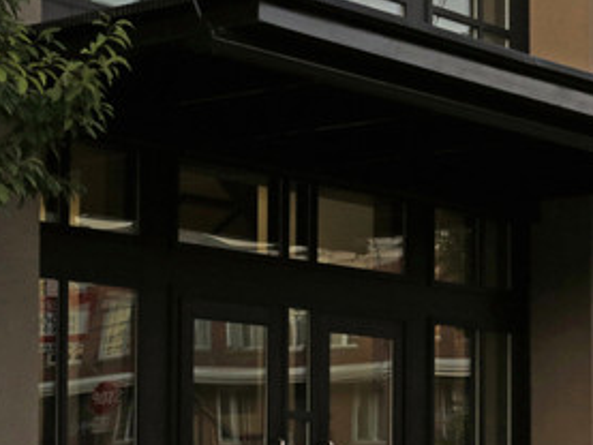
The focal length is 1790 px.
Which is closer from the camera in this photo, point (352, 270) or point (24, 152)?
point (24, 152)

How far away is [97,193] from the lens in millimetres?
11496

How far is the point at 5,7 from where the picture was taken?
822cm

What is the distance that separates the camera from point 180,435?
11744 mm

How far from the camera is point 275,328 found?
41.1 ft

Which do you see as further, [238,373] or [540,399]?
[540,399]

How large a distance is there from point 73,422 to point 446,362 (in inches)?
154

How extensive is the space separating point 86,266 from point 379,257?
297cm

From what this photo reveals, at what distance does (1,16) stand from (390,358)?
6.20m

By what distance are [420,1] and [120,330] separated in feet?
12.8

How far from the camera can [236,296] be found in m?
12.3

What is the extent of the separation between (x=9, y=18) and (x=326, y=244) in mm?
5368

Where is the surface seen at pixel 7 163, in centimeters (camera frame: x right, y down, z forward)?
(-128, -26, 795)

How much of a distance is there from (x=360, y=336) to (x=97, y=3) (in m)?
3.39

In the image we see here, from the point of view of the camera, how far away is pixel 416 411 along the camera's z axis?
13.6 m

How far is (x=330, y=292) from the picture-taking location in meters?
13.0

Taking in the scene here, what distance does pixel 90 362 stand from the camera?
37.1ft

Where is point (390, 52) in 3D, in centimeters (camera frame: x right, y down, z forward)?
(52, -94, 996)

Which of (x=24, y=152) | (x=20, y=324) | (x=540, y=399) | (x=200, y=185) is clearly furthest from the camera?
(x=540, y=399)

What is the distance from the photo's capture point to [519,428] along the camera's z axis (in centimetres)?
1469

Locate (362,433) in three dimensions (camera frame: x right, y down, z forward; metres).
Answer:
(0.49, 1.56, 13.16)

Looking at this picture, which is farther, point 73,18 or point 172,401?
point 172,401

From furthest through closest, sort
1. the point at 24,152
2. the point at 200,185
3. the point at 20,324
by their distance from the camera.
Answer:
the point at 200,185, the point at 20,324, the point at 24,152
